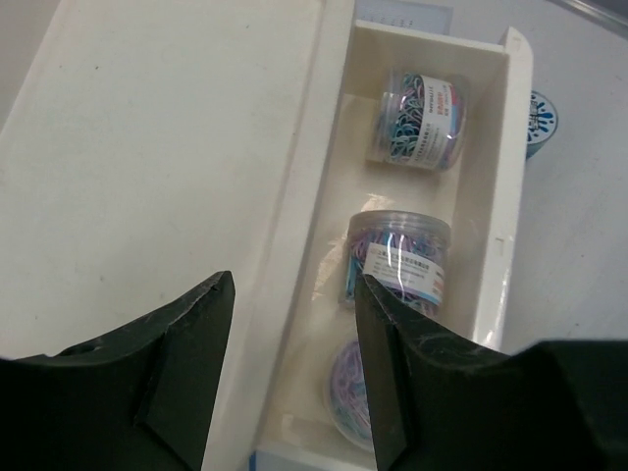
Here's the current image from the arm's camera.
Question: What is the distance between the camera and point (63, 66) in centimetres? Number only.
Answer: 21.9

Question: What is the distance between point (191, 78) and point (521, 440), measured point to point in centimetres? Number only.
Answer: 21.8

Question: Who's farther from the camera here, point (521, 440) or point (220, 138)?
Answer: point (220, 138)

Question: point (377, 446) vs point (497, 446), which is further away
Answer: point (377, 446)

